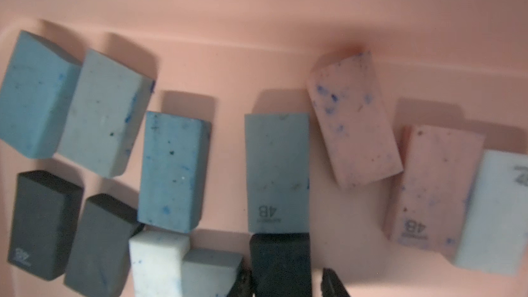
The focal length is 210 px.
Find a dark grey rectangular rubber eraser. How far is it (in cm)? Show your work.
Location: (99, 260)
Endpoints: (74, 240), (129, 257)
Apparent size = √((129 - 74)² + (257 - 240)²) = 58 px
True size ≈ 2.6 cm
Distance = focal length · true size / apparent size = 210 · 2.6 / 58 = 9.4 cm
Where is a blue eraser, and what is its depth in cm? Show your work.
Location: (177, 136)
Endpoints: (166, 229), (179, 116)
Apparent size = √((179 - 166)² + (229 - 116)²) = 114 px
True size ≈ 4.5 cm
Distance = focal length · true size / apparent size = 210 · 4.5 / 114 = 8.3 cm
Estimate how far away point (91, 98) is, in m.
0.09
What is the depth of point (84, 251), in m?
0.10
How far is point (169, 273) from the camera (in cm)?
9.3
